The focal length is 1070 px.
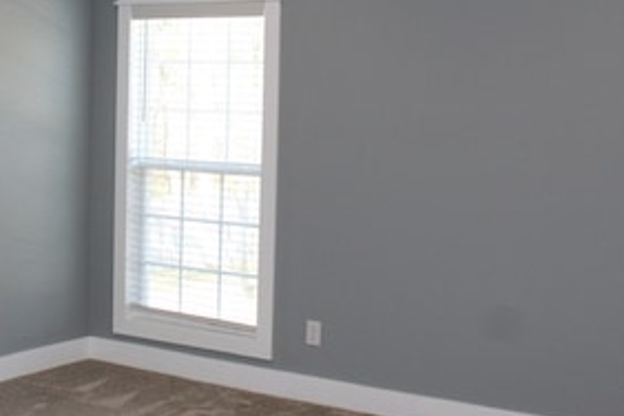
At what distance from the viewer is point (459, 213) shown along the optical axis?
4946 millimetres

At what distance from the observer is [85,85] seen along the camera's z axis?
19.0 feet

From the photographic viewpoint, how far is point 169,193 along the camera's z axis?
5.70 meters

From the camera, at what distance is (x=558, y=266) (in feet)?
15.6

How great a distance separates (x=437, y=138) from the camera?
497 centimetres

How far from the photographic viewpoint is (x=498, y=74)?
4.82 metres

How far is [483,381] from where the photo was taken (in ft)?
16.2

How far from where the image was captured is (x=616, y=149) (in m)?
4.62

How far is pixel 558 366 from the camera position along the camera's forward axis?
189 inches

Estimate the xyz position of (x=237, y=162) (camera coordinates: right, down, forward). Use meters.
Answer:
(-0.38, -0.23, 5.48)

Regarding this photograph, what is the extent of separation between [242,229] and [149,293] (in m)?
0.71

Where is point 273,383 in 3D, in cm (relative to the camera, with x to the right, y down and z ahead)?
(-20, 87, 542)

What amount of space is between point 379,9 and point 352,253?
1156 millimetres

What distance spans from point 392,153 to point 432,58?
476mm

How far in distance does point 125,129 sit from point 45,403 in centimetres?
153

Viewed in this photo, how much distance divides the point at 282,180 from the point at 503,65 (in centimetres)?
122

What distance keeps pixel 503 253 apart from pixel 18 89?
8.22 feet

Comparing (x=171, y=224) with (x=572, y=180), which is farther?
(x=171, y=224)

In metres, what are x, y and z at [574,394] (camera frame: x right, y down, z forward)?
(1.09, 0.78, 4.77)

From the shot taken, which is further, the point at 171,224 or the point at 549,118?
the point at 171,224
